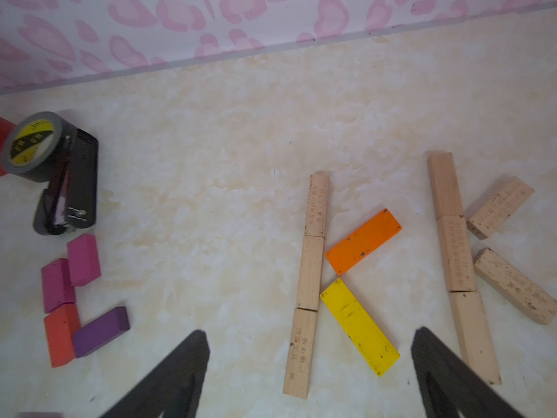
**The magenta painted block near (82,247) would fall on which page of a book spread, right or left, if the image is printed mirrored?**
Right.

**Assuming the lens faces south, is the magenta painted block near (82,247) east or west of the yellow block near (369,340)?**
East.

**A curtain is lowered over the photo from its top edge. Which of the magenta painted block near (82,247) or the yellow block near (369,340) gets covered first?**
The magenta painted block.

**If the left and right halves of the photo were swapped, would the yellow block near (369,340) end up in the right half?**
No.

